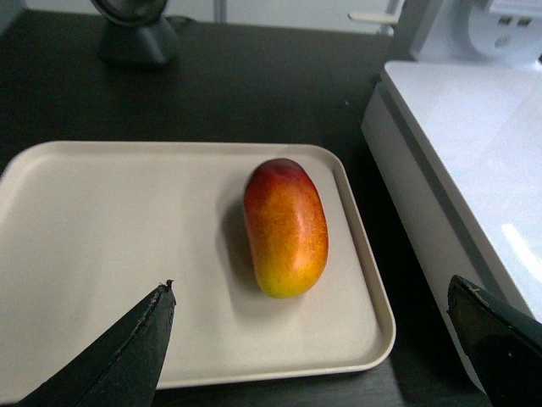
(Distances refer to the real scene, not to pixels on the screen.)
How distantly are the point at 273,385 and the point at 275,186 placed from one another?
129 millimetres

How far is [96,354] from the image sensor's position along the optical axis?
0.070 metres

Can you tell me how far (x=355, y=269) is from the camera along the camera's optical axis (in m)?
0.273

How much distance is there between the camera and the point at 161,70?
44.9 centimetres

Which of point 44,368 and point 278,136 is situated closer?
point 44,368

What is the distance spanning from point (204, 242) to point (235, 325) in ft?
0.242

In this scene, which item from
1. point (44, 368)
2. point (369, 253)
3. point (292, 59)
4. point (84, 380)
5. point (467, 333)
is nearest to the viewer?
point (84, 380)

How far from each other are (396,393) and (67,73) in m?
0.486

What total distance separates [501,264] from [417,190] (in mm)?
96

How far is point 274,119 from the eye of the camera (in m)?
0.401

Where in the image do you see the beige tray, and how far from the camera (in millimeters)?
[102,228], 276 millimeters

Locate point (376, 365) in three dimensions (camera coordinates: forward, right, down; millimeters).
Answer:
(222, 63, 101)

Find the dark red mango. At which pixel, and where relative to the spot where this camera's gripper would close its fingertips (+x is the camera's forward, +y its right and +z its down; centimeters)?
(286, 228), offset (12.5, -0.5, -1.1)

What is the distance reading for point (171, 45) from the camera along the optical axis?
46.3cm

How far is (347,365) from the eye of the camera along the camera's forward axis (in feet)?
0.739

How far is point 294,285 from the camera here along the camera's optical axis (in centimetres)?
21.8

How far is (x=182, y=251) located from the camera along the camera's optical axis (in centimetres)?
26.8

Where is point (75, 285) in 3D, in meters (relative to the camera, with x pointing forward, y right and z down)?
(0.243, -0.147, 0.054)

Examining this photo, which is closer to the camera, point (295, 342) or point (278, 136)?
point (295, 342)
